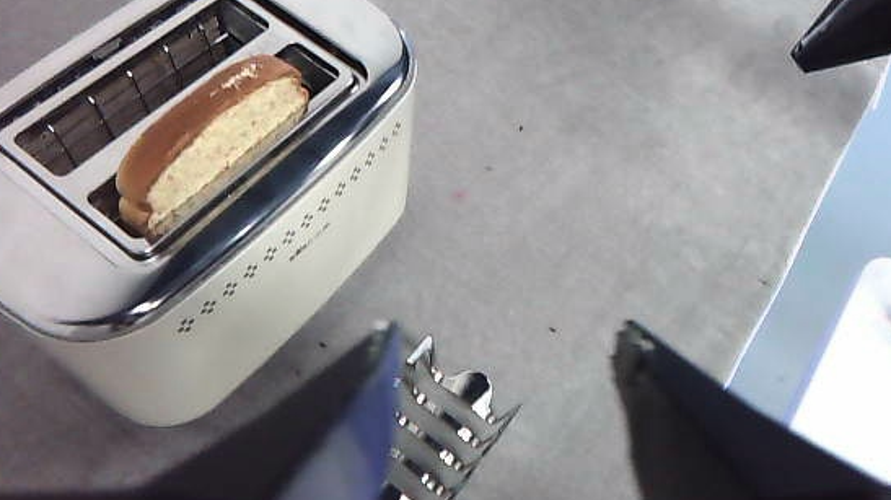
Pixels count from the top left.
Query: To tap the toaster on the edge nearest to the gripper, which edge should the gripper aim for, right or left as seen by the camera?
Result: Right
Query: Once the photo is flipped top to bottom, which side of the frame holds the toaster, left or right?
Result: Left
